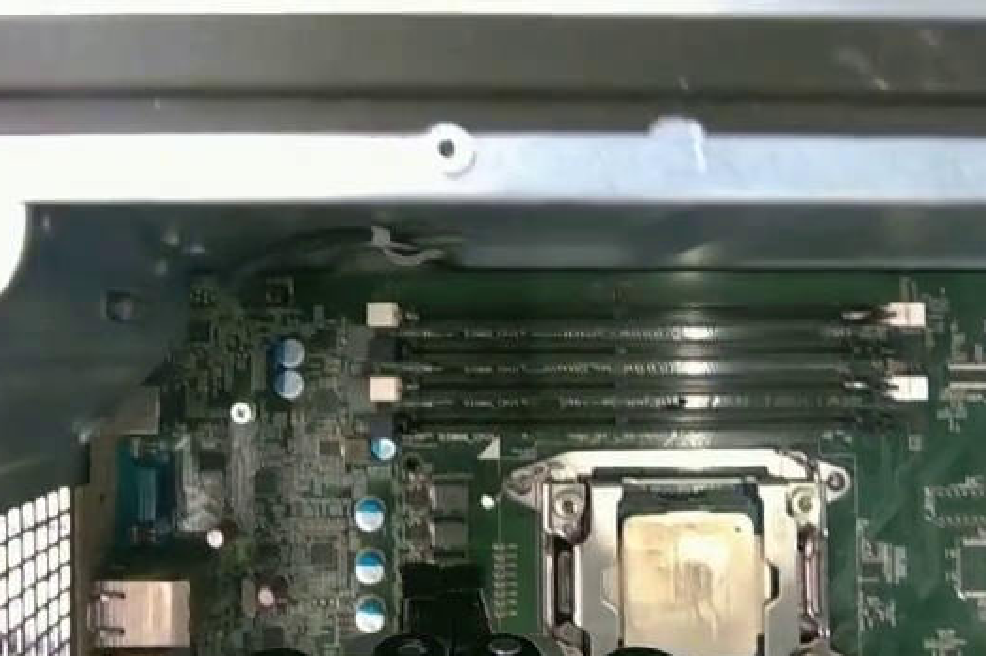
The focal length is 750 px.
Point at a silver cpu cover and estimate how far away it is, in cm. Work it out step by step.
Location: (679, 551)
Edges: (542, 572), (824, 572)
Span in the image = 824 - 542 = 282 px
True span ≈ 8.2 cm
Distance = focal length · true span / span in the image = 750 · 8.2 / 282 = 21.8 cm
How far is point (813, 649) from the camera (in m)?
0.21
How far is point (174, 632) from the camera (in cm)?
18.9
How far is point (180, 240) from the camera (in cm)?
16.0
